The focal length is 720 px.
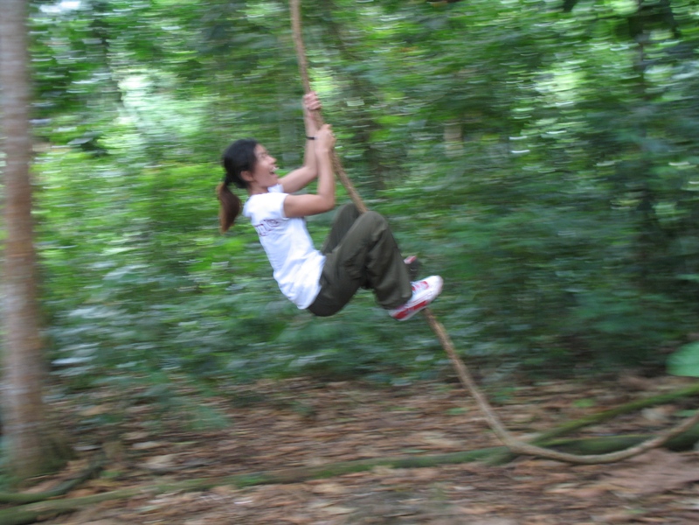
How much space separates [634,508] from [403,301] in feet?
4.90

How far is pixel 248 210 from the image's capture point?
13.1 ft

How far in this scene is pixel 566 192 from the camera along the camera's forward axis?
4.98m

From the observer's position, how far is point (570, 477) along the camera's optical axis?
3.81 m

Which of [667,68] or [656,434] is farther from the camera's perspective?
[667,68]

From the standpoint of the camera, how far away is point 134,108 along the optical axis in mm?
5953

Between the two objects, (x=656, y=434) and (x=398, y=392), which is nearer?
(x=656, y=434)

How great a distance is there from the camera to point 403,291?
387 cm

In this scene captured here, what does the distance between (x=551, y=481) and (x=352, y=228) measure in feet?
5.58

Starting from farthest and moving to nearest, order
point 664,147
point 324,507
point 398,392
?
point 398,392 > point 664,147 > point 324,507

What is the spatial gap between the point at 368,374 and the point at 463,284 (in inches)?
48.1

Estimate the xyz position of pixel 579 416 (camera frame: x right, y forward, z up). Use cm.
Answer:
(147, 461, -98)

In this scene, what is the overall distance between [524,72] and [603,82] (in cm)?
53

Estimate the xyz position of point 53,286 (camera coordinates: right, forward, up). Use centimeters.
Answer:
(-211, 514, -17)

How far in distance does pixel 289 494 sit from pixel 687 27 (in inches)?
158

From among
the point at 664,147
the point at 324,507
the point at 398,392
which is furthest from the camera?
the point at 398,392

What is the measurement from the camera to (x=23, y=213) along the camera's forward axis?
429 centimetres

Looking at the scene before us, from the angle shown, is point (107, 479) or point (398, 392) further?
point (398, 392)

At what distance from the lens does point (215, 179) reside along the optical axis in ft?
19.1

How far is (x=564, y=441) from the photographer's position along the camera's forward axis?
13.2ft

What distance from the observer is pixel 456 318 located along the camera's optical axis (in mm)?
5535

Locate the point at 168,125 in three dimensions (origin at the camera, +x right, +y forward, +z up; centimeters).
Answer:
(-149, 593, 112)

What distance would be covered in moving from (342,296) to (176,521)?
150cm
